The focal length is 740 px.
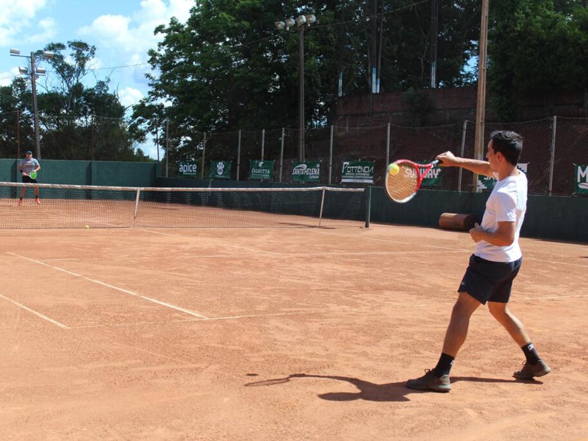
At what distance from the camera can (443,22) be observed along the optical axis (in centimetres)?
4956

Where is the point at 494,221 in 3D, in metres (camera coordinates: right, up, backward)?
(1.38, 0.00, -5.09)

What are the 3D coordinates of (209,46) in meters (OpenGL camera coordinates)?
(-4.92, 10.11, -43.10)

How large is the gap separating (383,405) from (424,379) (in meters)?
0.49

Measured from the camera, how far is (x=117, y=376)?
5.35 meters

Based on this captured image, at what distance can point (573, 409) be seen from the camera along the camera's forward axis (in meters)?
4.91

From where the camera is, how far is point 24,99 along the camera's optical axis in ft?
200

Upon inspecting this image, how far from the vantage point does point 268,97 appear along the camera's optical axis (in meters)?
42.1

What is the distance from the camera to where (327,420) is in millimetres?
4569

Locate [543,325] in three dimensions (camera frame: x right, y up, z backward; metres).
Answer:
(2.58, -1.09, -7.63)

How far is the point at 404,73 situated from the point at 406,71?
38 centimetres

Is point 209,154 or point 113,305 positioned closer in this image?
point 113,305

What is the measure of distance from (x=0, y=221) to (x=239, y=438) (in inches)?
670

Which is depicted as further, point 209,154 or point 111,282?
point 209,154

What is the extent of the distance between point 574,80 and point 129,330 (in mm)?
29037

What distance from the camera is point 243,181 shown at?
32.1 meters

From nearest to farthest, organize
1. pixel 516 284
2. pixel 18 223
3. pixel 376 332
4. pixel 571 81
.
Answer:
pixel 376 332 < pixel 516 284 < pixel 18 223 < pixel 571 81

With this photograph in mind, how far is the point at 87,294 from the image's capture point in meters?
8.65

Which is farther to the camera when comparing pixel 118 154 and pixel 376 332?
pixel 118 154

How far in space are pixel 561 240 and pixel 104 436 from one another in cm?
1753

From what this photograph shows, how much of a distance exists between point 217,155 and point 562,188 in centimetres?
1571

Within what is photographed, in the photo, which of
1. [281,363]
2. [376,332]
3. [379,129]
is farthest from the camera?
[379,129]

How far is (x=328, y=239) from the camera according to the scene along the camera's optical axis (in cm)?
1698
